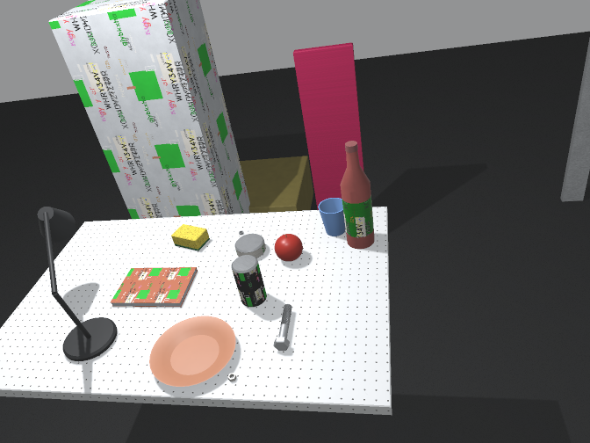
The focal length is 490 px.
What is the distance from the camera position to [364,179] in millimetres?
1247

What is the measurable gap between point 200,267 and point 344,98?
121.4 cm

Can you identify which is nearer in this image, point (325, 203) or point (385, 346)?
point (385, 346)

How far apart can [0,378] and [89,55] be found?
4.324 ft

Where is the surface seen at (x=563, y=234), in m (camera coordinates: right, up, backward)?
(1.375, -0.065, -2.591)

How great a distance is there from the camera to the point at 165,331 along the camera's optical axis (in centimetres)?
117.7

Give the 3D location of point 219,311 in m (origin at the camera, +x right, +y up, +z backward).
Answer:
(-0.190, -0.227, -1.238)

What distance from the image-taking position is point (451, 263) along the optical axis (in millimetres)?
2542

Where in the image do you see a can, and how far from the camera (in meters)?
(248, 280), 1.177 meters

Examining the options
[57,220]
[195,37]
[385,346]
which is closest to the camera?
[385,346]

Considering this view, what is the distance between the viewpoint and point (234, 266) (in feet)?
3.868

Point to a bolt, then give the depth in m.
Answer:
(282,337), 1.096 m

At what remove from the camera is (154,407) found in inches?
82.60

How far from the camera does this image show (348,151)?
1.207 meters

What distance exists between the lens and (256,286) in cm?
119.6

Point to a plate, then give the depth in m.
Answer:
(192,351), 1.140 m

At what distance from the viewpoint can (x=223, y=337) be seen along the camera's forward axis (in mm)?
1151

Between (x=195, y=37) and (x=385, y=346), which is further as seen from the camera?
(x=195, y=37)

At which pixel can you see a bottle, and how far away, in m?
(356, 201), 1.262 m

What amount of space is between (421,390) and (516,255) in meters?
0.953

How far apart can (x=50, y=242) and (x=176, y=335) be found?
373mm
